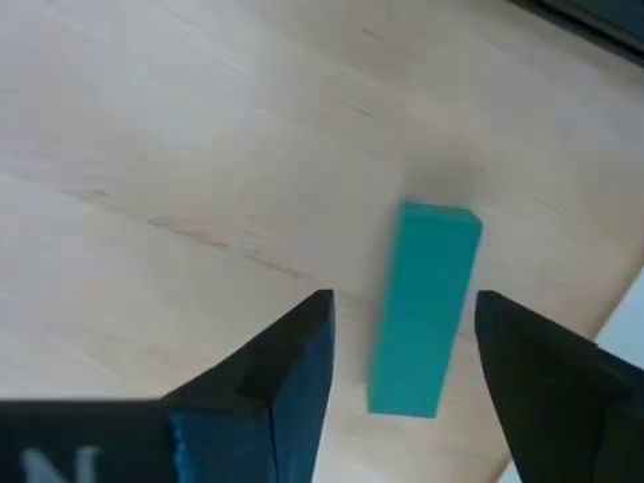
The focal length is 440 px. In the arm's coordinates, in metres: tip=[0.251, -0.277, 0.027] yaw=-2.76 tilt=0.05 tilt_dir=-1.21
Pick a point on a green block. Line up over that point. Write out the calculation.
Green block: pixel (438, 234)
Where the gripper would land: (395, 265)
Offset right in the image ~ 0.013 m
Offset up in the image ~ 0.011 m
Image right, in the arm's axes = (cos(yaw), sin(yaw)) = (cos(-2.76), sin(-2.76)) = (-0.928, -0.372)
Image up, in the arm's axes = (-sin(yaw), cos(yaw)) = (0.372, -0.928)
Move = offset right * image right + offset up * image up = 0.013 * (-0.928, -0.372) + 0.011 * (0.372, -0.928) = (-0.008, -0.015) m
Target = tip + move = (0.251, -0.277) + (-0.008, -0.015) = (0.243, -0.292) m
Length of the move = sqrt((-0.008)**2 + (-0.015)**2) = 0.017 m
Lined up before moving (within 0.02 m)? 0.017 < 0.02, so yes
